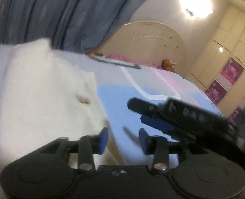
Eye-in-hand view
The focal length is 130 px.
* **the cream arched headboard near [153, 42] depth estimate (m):** 1.49
* **measured distance the cream arched headboard near [153, 42] to the patterned sheet near [120, 104] (m):** 1.49
* **sensor-to-patterned sheet near [120, 104] distance (m):** 0.27
* **camera-to-point [40, 144] distance (m):** 0.13
* **point [141, 23] vs point [61, 135] farther:** point [141, 23]
* **estimated depth of point [209, 75] (m):** 2.03
* **point [155, 30] depth (from camera) (m):** 1.38
* **spatial distance point [209, 75] to point [40, 144] (m):** 2.68
